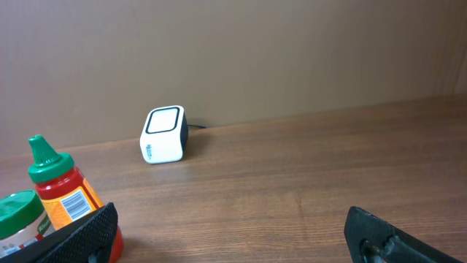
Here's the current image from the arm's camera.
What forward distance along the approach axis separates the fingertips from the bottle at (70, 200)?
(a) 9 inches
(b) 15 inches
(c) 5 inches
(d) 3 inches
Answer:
c
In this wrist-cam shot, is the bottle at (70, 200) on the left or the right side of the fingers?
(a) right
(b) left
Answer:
b
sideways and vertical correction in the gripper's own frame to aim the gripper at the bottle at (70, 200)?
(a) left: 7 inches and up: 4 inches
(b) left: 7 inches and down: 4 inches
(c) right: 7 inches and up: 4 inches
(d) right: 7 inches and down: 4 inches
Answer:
b
